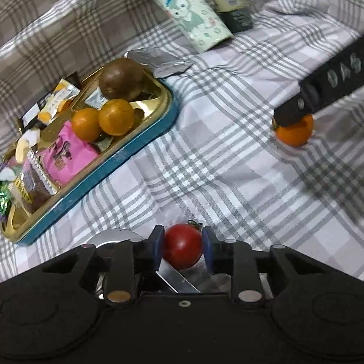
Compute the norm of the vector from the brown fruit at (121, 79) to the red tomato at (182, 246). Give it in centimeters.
20.2
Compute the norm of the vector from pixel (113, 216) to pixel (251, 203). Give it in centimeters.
13.7
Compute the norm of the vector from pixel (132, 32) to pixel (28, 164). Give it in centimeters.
28.8
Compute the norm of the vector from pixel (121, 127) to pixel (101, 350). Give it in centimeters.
20.2
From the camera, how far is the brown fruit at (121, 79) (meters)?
0.236
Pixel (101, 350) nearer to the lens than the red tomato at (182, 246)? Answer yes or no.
Yes
